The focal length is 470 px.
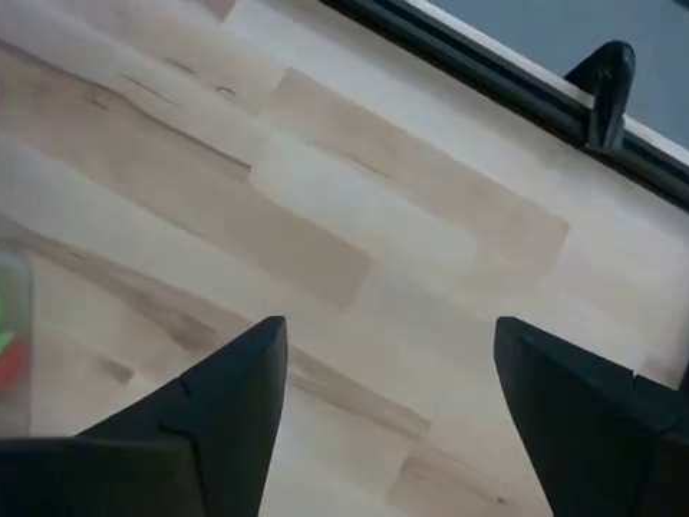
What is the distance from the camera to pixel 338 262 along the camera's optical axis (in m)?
0.303

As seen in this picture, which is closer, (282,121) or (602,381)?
(602,381)

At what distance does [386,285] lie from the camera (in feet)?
0.995

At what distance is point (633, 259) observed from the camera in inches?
12.55

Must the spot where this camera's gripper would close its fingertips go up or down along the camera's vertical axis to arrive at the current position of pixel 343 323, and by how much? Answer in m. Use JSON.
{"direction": "down", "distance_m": 0.024}

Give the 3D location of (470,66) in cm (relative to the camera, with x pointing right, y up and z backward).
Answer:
(8.4, 12.8, -30.7)

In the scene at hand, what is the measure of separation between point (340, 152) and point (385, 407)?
16.7cm

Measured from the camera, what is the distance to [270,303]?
296mm

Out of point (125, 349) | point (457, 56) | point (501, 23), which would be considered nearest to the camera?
point (125, 349)

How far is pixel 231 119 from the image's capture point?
30.9cm

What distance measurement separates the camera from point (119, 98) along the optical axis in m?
0.304

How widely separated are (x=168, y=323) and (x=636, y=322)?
1.015 feet

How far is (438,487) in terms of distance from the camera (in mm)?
290

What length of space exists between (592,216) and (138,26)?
0.334m

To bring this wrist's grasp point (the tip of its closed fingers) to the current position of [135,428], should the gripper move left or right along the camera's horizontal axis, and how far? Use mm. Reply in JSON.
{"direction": "left", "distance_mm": 40}

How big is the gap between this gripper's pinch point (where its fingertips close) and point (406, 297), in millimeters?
196

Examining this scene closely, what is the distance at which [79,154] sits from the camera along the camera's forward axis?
298 millimetres

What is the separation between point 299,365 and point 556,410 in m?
0.226

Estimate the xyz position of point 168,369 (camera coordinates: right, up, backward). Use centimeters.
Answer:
(-10.6, -6.7, -28.6)

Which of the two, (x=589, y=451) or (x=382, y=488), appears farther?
(x=382, y=488)

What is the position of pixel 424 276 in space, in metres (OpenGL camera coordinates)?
(0.052, -0.012, -0.306)

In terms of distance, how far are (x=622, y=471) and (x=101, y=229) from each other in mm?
302

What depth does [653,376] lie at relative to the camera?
31.0cm

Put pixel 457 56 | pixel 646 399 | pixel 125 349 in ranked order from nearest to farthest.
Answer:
1. pixel 646 399
2. pixel 125 349
3. pixel 457 56

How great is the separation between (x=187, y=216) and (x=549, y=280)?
0.242 meters

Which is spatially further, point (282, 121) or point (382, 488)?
point (282, 121)

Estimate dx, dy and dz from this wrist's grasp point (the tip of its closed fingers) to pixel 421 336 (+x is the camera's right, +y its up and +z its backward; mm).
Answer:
(35, -33, -192)
